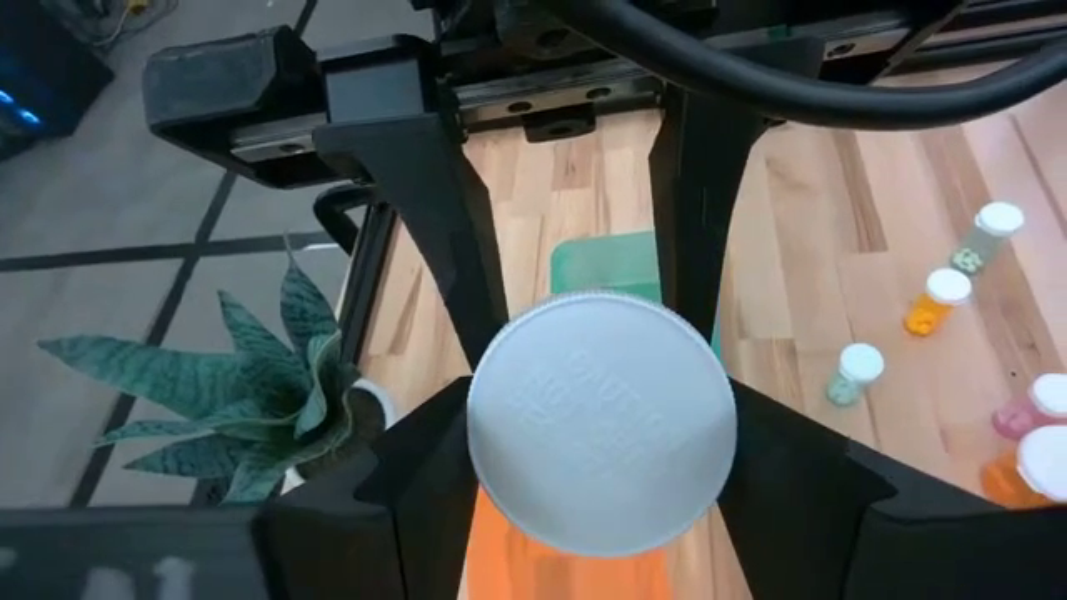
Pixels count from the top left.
Would pushing the bottle at (946,294) toward the wide white cap at (602,410) send it rightward in this image? -> No
If the bottle at (946,294) had to be moved to sit on the centre marker, should it go left or right? -> Left
Suppose the bottle at (946,294) and the wide white cap at (602,410) were shifted, keeping their distances from the camera, so it looked straight through both. Which would be in front, the wide white cap at (602,410) or the bottle at (946,294)? -> The wide white cap
